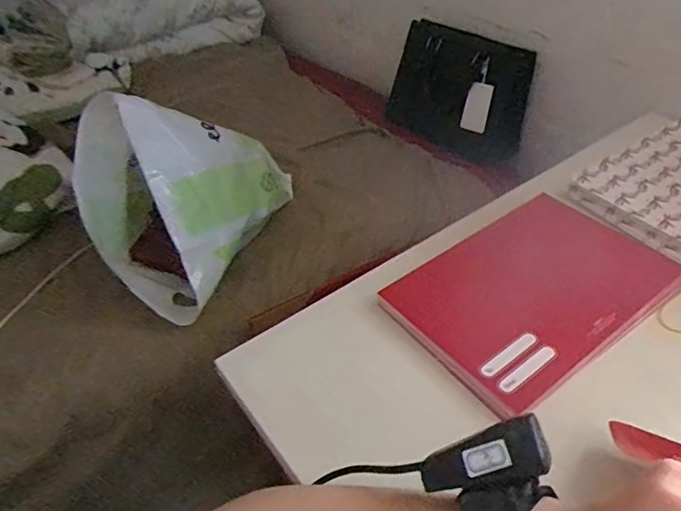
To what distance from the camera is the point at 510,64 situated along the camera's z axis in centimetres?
91.8

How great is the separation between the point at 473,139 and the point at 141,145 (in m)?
0.615

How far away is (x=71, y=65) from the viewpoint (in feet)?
3.638

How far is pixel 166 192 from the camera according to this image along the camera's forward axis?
2.117 feet

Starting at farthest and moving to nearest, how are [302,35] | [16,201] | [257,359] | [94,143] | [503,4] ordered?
[302,35] → [503,4] → [16,201] → [94,143] → [257,359]

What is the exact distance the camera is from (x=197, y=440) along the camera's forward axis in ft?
2.184

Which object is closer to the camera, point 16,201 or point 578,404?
point 578,404

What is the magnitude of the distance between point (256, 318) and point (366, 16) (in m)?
0.920

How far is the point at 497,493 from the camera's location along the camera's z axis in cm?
28.5

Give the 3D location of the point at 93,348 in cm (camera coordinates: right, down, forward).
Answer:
(-30.8, 11.6, 66.1)

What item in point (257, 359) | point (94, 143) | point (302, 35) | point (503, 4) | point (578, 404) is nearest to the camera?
point (578, 404)

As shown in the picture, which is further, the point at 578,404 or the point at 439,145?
the point at 439,145

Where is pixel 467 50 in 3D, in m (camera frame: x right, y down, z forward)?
(0.228, -0.368, 0.951)

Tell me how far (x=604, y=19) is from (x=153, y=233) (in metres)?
0.794

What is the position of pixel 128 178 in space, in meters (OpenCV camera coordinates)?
(-0.277, -0.101, 0.691)

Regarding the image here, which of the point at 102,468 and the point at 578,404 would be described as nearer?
the point at 578,404

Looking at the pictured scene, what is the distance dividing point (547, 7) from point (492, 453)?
87.0 cm

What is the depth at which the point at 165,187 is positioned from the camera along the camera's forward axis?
2.138ft

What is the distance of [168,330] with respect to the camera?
666 millimetres

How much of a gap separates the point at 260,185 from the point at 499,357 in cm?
43.6

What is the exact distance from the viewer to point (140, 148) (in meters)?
0.644

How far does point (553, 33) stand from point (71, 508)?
1029 mm

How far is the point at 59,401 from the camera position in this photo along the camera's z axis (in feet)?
2.066
